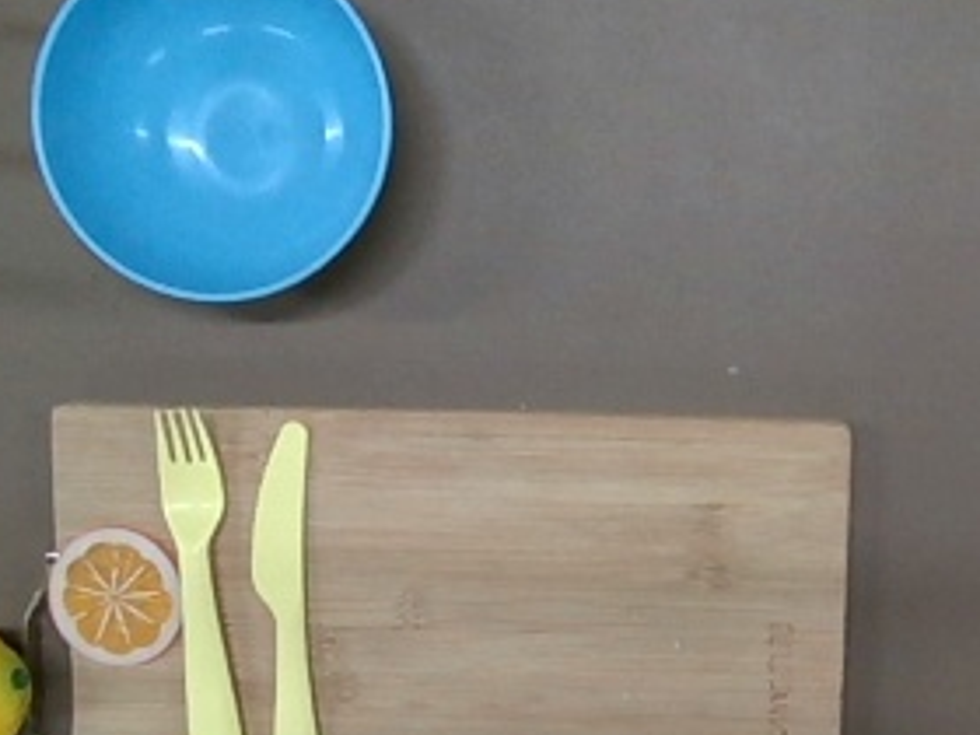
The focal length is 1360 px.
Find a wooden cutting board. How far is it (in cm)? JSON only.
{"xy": [579, 617], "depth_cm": 56.4}
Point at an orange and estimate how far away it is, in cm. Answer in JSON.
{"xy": [110, 589], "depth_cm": 56.1}
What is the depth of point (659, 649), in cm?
56.6
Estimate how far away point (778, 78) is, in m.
0.550
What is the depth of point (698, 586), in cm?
56.3
